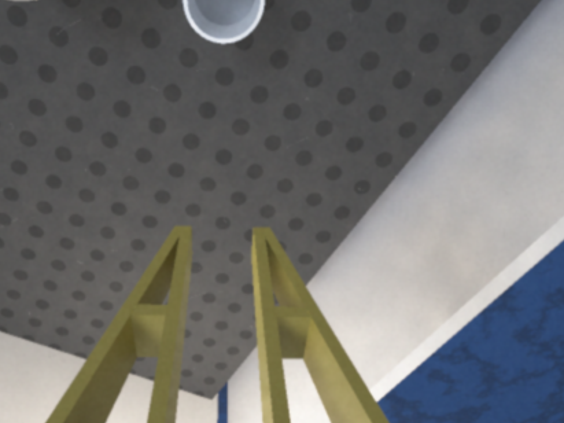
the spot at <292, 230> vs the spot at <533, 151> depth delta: 131 mm
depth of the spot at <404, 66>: 463 mm
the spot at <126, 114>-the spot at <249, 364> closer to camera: the spot at <126, 114>
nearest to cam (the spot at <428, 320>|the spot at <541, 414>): the spot at <428, 320>
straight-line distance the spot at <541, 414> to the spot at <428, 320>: 2242 mm
